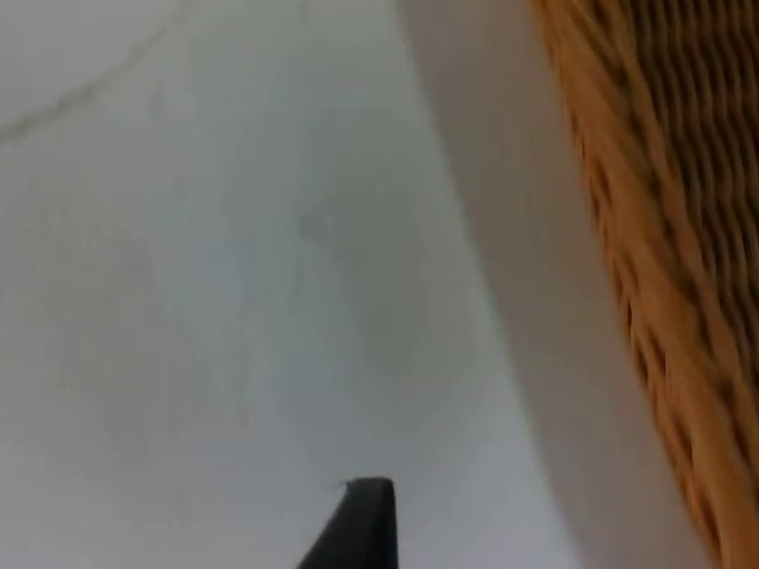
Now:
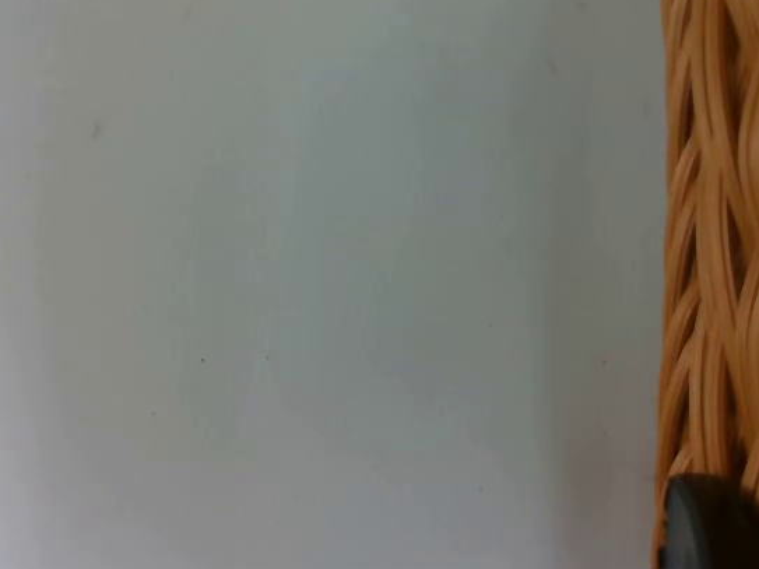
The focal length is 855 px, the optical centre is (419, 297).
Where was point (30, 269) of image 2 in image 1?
out of view
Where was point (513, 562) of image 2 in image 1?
out of view
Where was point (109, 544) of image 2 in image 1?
out of view
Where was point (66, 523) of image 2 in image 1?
out of view
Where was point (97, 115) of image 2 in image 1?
out of view
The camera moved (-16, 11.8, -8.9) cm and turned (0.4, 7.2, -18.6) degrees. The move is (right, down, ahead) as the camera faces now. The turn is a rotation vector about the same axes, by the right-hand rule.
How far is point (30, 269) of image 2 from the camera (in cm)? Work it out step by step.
In image 1: out of view, so can't triangulate
Depth by eye ≈ 23.3 cm
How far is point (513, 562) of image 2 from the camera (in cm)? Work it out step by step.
In image 1: out of view, so can't triangulate
Depth by eye ≈ 28.7 cm
